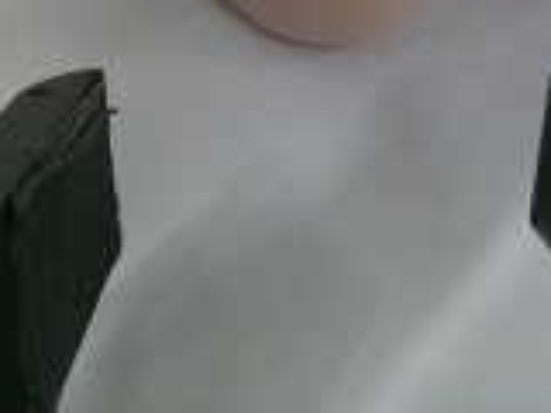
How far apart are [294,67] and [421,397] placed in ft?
0.218

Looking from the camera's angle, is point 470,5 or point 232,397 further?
point 470,5

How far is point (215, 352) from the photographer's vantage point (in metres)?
0.126

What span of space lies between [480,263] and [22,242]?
0.284 ft

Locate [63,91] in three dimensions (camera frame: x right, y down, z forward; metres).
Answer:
(-0.027, -0.015, 0.094)

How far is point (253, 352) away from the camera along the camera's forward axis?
0.126 meters

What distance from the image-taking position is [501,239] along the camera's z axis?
0.446 ft

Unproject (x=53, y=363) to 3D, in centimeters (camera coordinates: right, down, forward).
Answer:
(-2.4, 1.7, 8.3)

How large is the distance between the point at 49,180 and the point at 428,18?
10.0 cm

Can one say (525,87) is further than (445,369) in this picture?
Yes

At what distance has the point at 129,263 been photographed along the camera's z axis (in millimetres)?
131

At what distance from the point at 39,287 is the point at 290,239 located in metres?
0.062

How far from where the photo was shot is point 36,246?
77 mm

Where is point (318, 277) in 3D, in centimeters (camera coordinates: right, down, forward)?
(0.7, 1.2, 13.2)

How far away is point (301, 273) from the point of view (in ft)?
0.432

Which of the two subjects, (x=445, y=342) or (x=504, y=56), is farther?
(x=504, y=56)

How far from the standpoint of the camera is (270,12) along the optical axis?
0.141m

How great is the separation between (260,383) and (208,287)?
0.060 ft

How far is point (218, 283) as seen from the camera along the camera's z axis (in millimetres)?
130

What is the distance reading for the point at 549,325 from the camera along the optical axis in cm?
13.0

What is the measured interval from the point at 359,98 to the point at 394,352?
0.049 metres
